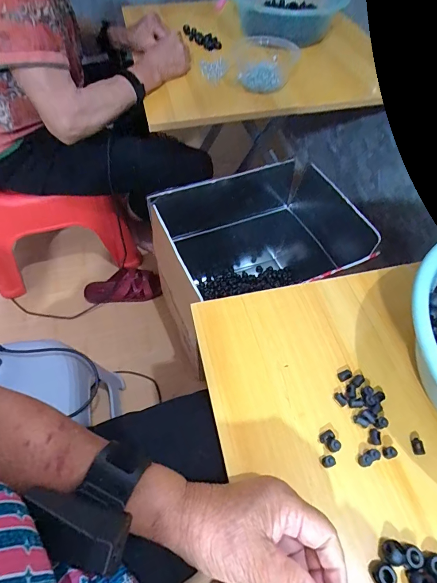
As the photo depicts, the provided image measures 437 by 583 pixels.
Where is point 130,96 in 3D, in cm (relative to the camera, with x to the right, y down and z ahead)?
(-17.6, -39.2, 69.9)

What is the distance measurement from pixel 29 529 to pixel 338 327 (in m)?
0.346

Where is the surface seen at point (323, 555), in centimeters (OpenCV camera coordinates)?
(7.8, 19.4, 25.6)

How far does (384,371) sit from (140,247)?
0.881 meters

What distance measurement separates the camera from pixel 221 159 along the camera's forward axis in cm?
133.8

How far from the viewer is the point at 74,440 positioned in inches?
10.16

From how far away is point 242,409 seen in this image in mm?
362

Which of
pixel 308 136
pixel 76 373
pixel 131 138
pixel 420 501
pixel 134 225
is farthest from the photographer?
pixel 308 136

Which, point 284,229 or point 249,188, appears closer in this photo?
point 249,188

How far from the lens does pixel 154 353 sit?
3.108 feet

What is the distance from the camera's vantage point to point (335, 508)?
31.1 centimetres

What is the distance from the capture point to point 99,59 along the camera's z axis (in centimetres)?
100.7

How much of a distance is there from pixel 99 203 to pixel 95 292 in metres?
0.276

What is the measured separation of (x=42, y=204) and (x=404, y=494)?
87.1cm

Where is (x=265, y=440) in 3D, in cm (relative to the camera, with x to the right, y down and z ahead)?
(4.6, 14.7, 34.4)

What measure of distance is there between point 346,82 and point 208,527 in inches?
45.95

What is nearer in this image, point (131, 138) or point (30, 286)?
point (131, 138)

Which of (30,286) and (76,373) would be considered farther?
(30,286)

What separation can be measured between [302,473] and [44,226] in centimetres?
82.3

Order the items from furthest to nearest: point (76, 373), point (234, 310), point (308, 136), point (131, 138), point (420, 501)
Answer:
point (308, 136), point (131, 138), point (76, 373), point (234, 310), point (420, 501)

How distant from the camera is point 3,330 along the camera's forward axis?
941mm

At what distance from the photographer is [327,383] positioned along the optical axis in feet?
1.241

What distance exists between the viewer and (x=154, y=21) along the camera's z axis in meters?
0.883
